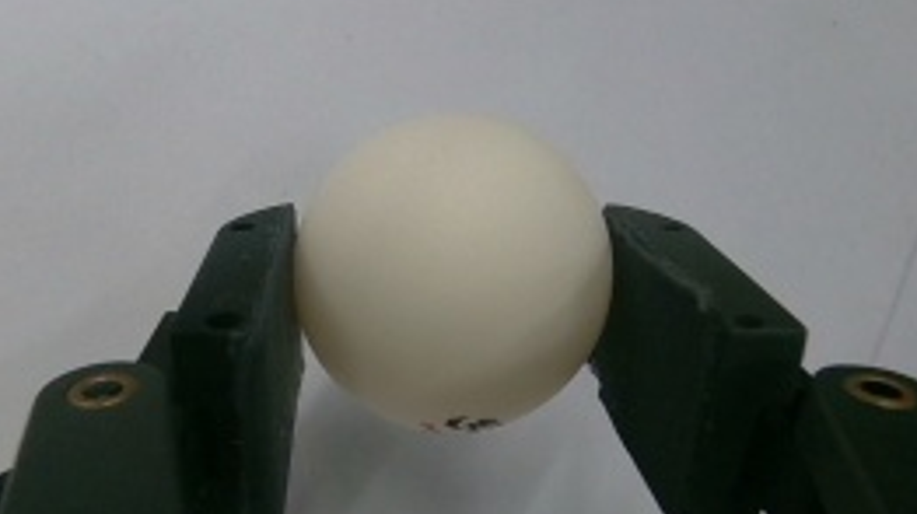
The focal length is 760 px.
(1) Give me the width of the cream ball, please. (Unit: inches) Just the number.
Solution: 1.5
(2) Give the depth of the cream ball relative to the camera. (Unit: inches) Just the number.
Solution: 3.1
